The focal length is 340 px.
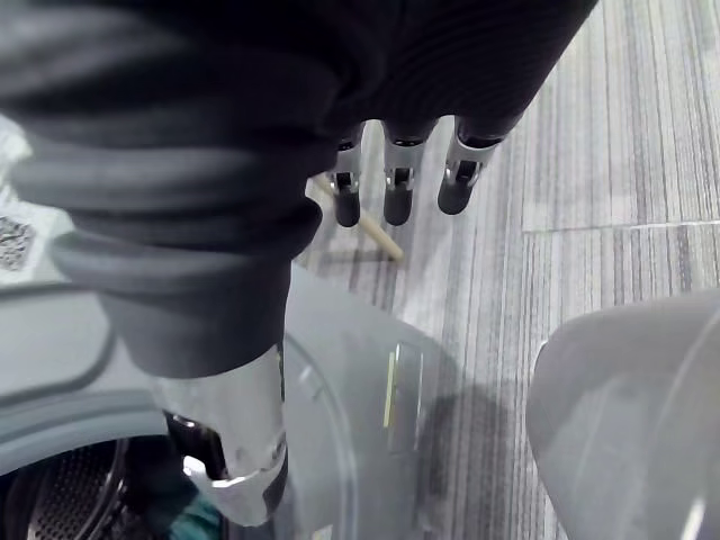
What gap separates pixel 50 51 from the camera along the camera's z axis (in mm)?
36

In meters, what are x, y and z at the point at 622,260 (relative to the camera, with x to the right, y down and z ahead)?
(0.398, -0.033, 0.497)

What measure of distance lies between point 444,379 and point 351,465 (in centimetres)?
27.7

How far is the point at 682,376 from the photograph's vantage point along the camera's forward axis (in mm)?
164

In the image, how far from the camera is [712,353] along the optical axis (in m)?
0.16

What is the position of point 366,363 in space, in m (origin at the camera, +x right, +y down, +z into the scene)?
(0.017, 0.094, 0.393)

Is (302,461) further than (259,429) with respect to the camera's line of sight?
Yes

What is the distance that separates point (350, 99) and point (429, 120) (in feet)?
0.11

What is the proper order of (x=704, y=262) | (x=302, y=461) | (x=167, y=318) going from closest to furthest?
(x=167, y=318), (x=302, y=461), (x=704, y=262)

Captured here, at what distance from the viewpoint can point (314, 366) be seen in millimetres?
310

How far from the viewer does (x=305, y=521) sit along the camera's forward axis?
29.3 cm

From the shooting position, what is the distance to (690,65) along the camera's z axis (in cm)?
51.8

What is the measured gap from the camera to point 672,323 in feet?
0.59

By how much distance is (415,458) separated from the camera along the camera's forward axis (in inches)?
20.03

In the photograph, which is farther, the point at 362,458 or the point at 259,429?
the point at 362,458

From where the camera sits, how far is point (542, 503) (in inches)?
18.52

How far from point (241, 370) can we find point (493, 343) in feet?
1.83

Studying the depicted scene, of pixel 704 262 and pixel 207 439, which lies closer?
pixel 207 439

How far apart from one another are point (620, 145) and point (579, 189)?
0.09m

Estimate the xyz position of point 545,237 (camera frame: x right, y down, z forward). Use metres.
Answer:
(0.318, -0.074, 0.558)

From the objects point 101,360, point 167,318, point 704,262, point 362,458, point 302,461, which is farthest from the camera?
point 704,262

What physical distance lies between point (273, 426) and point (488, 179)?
26.09 inches

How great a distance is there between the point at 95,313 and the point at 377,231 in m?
0.54
